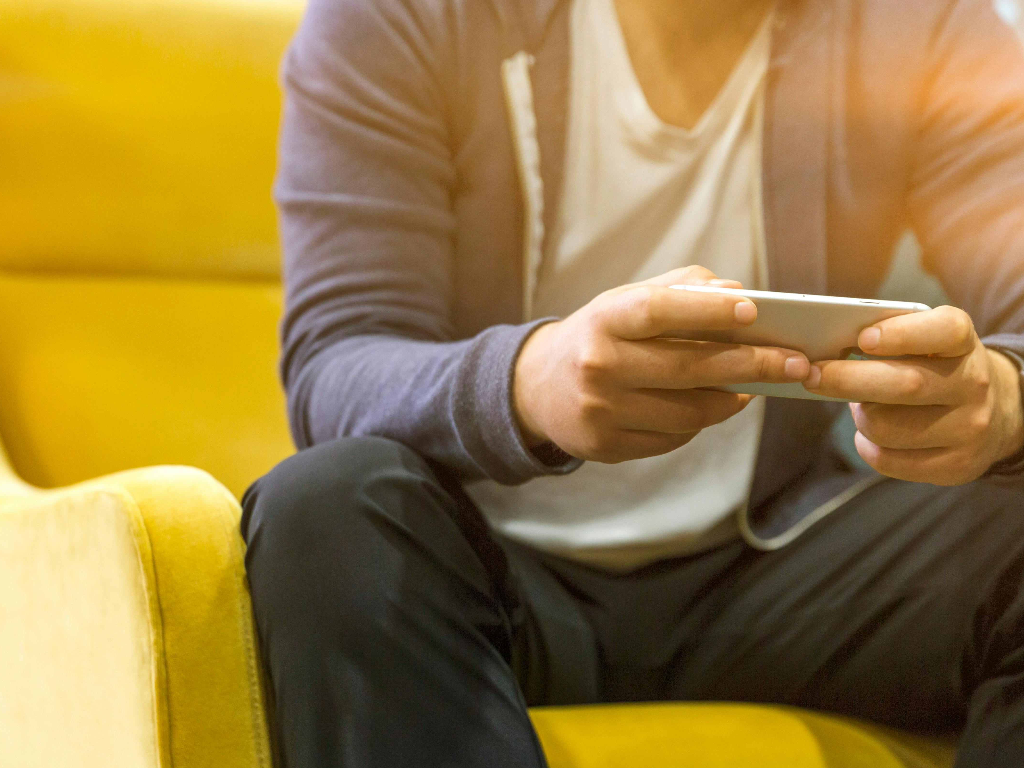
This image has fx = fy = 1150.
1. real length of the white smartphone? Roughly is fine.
It comes to about 5in.
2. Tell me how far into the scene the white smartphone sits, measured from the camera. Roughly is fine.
Somewhere near 24in.
